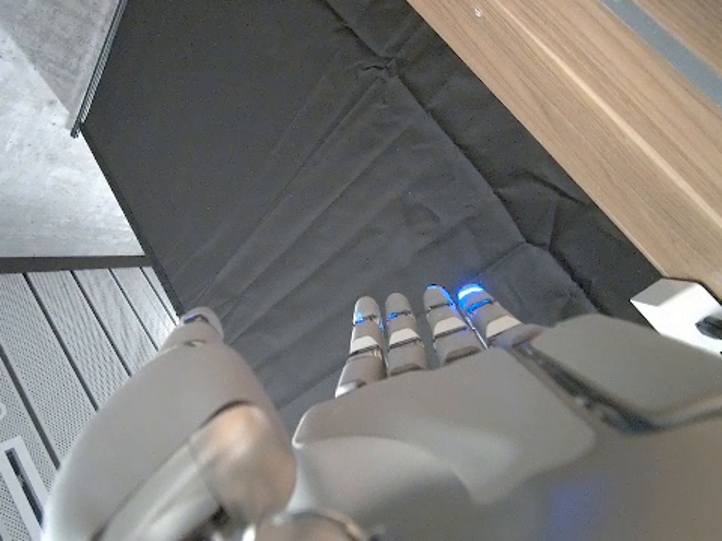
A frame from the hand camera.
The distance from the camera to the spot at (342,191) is 28.5in.
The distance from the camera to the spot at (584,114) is 15.5in.
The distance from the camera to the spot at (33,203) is 44.5in.
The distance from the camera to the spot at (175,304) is 34.8in.
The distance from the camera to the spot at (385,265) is 27.7in.
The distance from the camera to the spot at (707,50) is 9.6in.
